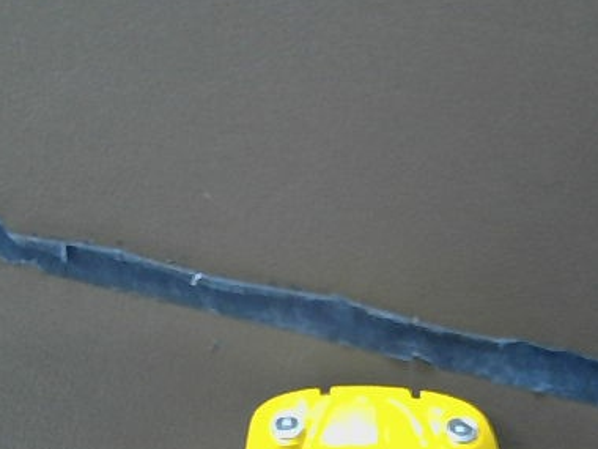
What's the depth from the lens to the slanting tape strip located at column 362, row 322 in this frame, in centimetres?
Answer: Close to 14.5 cm.
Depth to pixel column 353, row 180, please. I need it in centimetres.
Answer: Roughly 14.4 cm.
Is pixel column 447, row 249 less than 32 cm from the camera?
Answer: Yes
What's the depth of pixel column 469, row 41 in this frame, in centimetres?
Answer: Maybe 14.2 cm.
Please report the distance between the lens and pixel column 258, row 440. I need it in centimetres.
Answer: About 13.3 cm from the camera.
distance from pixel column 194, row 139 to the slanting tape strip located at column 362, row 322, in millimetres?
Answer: 49 mm
